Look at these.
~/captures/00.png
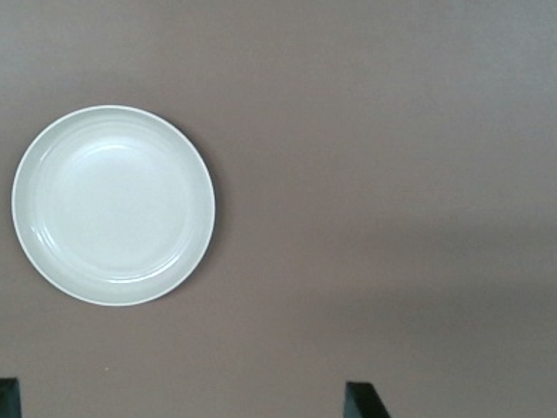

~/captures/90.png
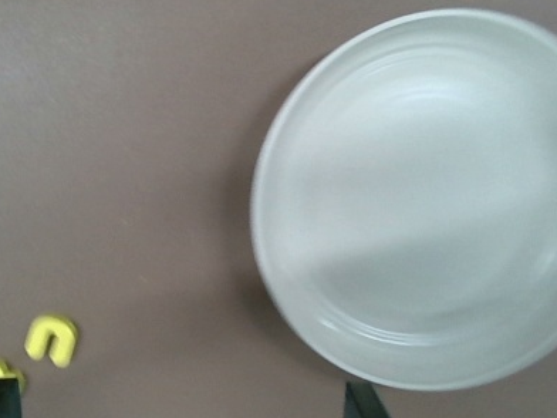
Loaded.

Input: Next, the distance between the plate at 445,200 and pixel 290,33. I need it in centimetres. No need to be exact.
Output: Roughly 12 centimeters.
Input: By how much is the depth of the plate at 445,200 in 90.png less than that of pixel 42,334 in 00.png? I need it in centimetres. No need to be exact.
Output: 25 centimeters.
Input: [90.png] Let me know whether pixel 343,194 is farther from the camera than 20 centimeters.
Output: Yes.
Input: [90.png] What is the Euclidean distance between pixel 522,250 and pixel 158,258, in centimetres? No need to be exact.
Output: Roughly 20 centimeters.
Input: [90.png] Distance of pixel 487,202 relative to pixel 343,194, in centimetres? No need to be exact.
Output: Roughly 8 centimeters.
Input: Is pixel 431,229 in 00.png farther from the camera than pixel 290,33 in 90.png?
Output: Yes.
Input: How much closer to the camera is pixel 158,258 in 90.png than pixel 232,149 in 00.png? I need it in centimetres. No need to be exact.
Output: 25 centimeters.
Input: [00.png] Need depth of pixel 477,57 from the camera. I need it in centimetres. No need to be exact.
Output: Roughly 55 centimeters.
